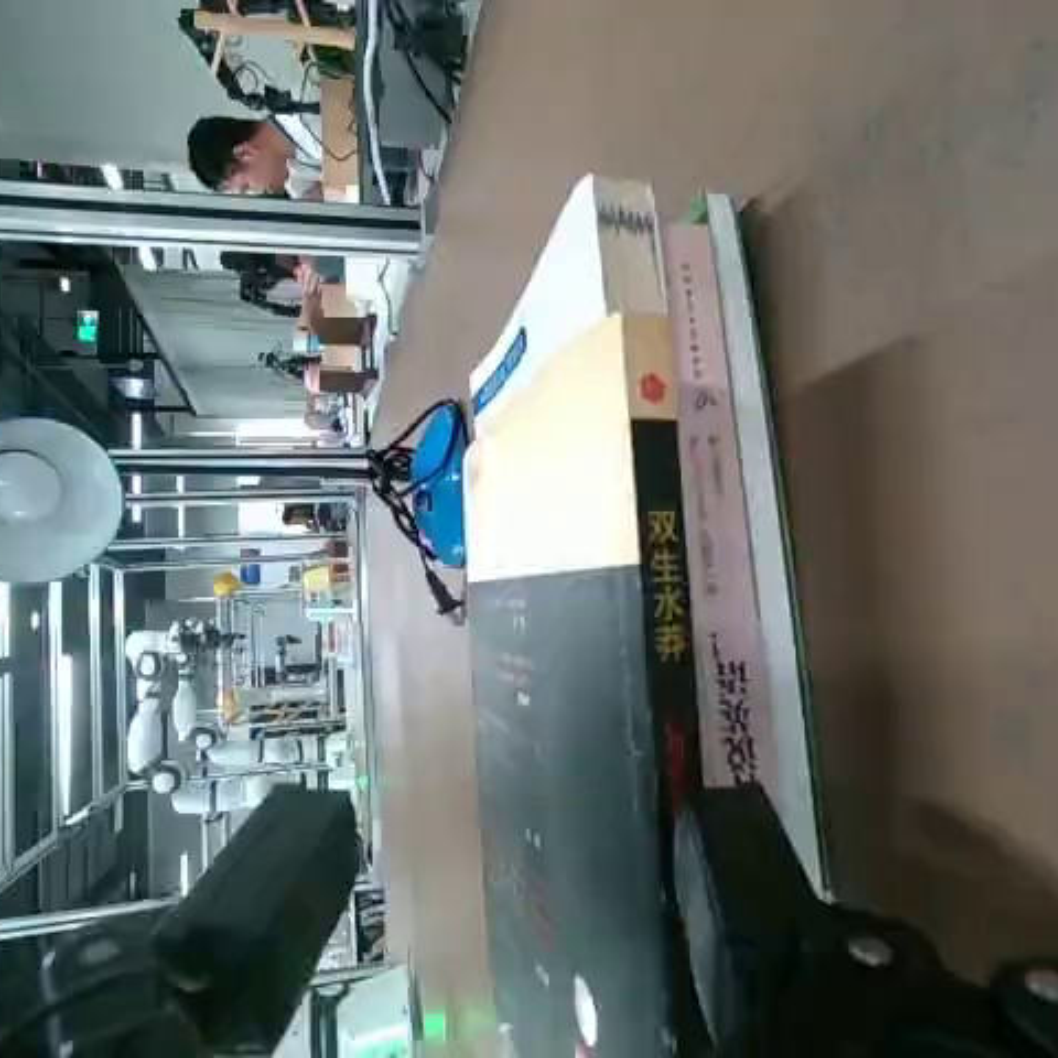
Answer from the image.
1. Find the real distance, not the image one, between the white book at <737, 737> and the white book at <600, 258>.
11.5 cm
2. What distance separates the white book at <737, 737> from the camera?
19.4 cm
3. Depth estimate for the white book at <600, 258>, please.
19.9 cm
